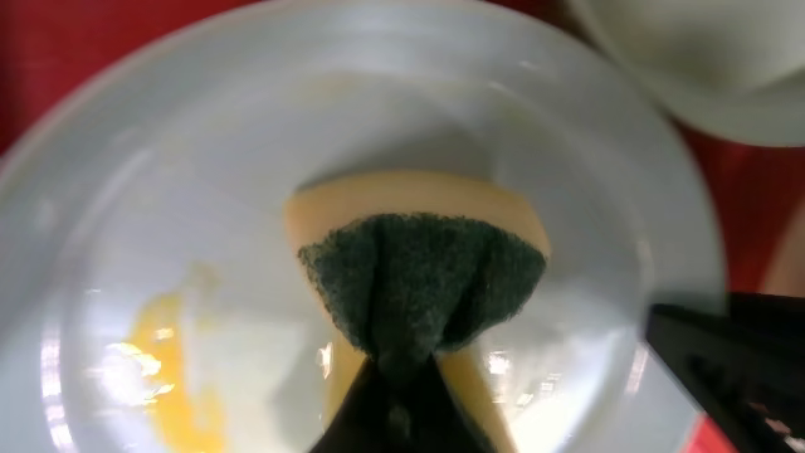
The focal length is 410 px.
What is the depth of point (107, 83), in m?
0.084
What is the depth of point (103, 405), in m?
0.103
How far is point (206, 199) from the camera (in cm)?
9.5
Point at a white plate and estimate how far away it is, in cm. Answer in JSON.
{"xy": [303, 92], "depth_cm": 9.3}
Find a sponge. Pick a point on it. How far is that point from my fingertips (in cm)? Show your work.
Where the fingertips would meet: pixel (399, 371), depth ≈ 9.5 cm
Sponge: pixel (420, 246), depth ≈ 7.6 cm
Ahead = object depth − fingertip depth = 7.6 − 9.5 = -1.9 cm
Right of the fingertips ≈ 0.4 cm
Down from the fingertips ≈ -3.0 cm
Distance = √(ahead² + right² + down²) = √((-1.9)² + 0.4² + (-3.0)²) = 3.6 cm
